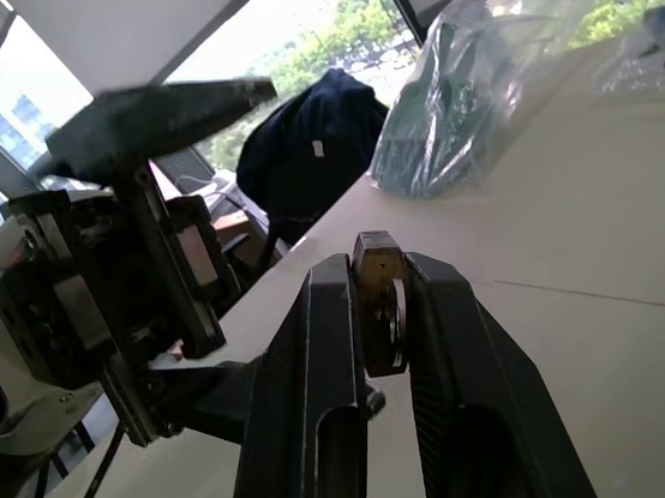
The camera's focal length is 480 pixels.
Question: ok so the surface at (301,318) and the surface at (401,90), which one is further away from the camera in this shot
Answer: the surface at (401,90)

Question: Checking: how far is the surface at (597,317) from my camera right now?
Answer: approximately 10.1 inches

Question: What depth would a depth sensor at the camera report for the surface at (323,82)?
Answer: approximately 37.2 inches

